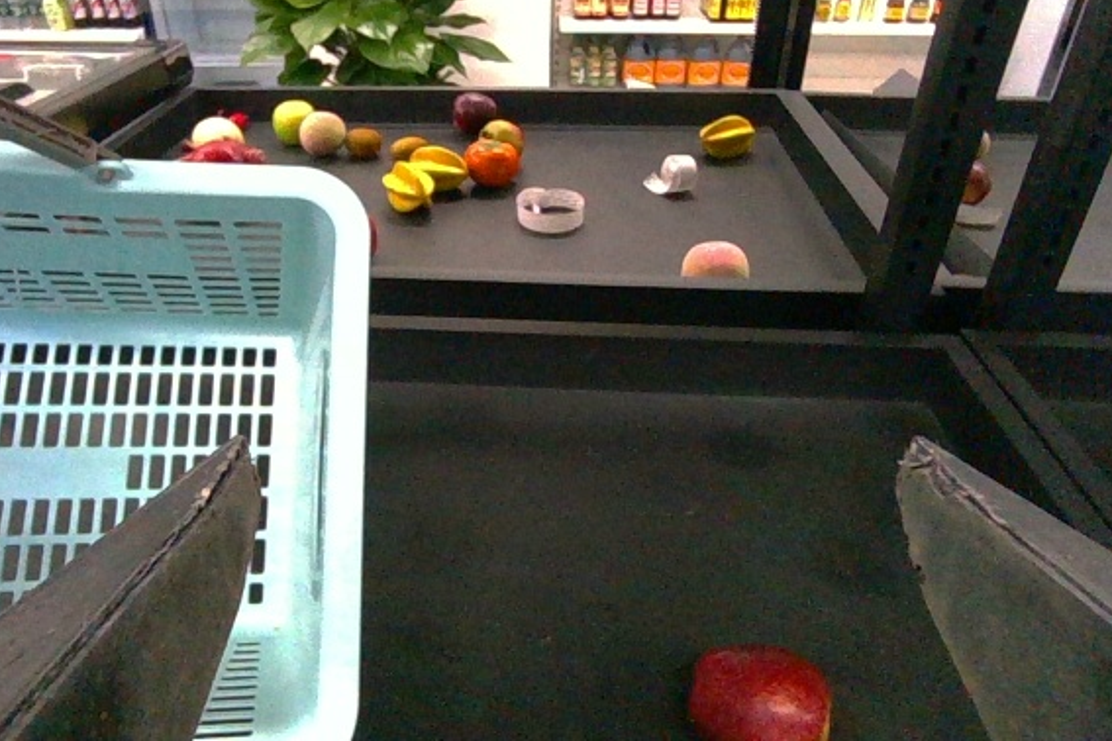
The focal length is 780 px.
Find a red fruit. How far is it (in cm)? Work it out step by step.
Location: (759, 696)
Edge pixels: (689, 692), (830, 692)
Apparent size = 830 - 689 = 141 px
Real size ≈ 8.6 cm
Depth = focal length × real size / apparent size = 780 × 8.6 / 141 = 47.6 cm
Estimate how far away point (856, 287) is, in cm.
84.4
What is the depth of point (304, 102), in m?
1.53
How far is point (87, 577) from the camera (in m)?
0.07
